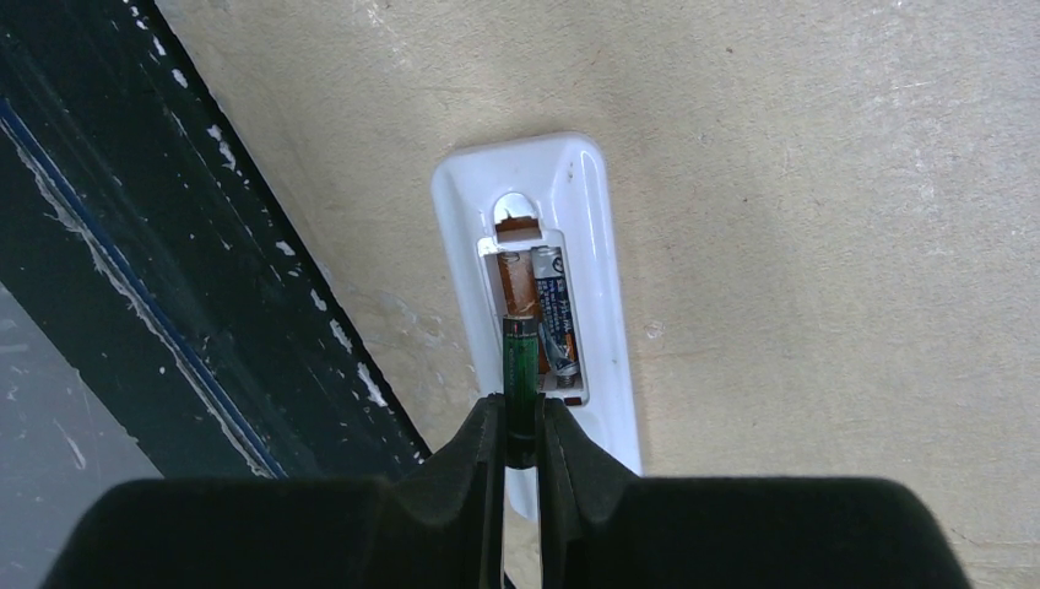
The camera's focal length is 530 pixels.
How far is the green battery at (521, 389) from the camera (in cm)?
13.7
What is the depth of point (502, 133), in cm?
15.4
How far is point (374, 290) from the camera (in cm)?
18.1
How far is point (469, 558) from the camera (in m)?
0.064
